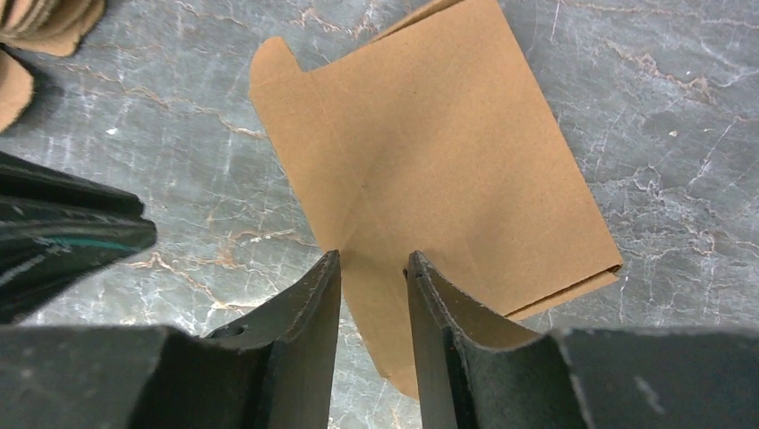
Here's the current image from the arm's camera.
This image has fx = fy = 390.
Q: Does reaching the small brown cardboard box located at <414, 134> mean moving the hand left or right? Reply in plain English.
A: Looks like right.
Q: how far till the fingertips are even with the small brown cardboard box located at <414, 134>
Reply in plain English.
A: 42mm along the approach axis.
